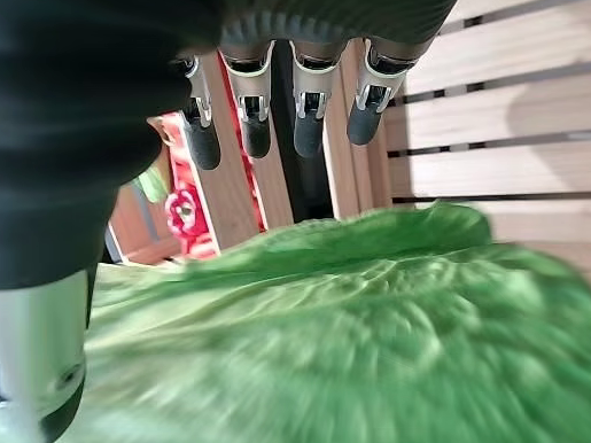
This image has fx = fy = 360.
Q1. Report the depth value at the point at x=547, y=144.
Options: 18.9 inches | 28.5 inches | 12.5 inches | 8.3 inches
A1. 18.9 inches

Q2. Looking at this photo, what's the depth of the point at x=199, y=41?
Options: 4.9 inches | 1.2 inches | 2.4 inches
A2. 2.4 inches

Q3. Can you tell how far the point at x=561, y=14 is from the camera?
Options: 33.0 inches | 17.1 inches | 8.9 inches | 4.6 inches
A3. 17.1 inches

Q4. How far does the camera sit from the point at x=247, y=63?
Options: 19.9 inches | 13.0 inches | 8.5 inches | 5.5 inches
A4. 5.5 inches

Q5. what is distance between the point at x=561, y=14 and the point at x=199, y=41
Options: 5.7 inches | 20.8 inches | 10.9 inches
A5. 20.8 inches

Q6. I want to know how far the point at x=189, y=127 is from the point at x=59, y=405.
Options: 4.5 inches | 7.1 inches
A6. 4.5 inches

